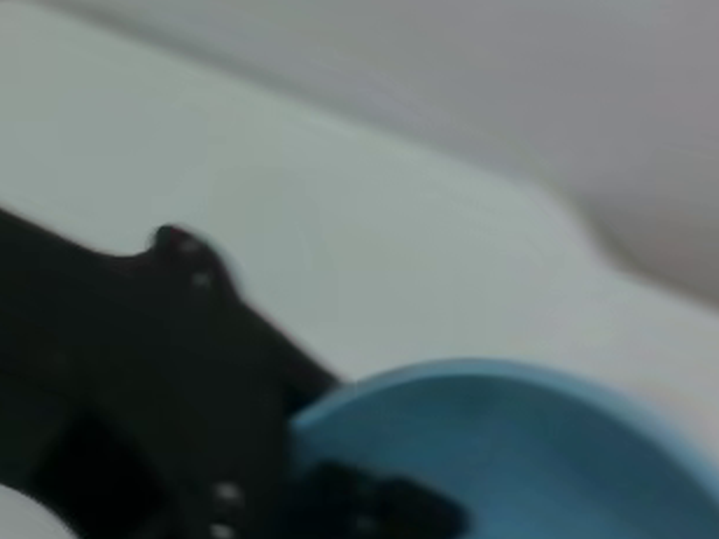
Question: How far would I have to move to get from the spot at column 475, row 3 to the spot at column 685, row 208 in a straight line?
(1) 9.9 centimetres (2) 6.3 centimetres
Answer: 1

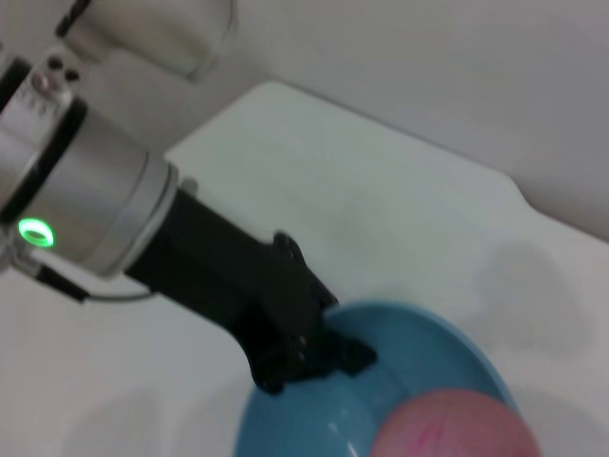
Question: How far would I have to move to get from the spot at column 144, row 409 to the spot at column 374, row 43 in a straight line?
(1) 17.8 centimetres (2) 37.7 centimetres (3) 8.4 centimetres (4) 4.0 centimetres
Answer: 2

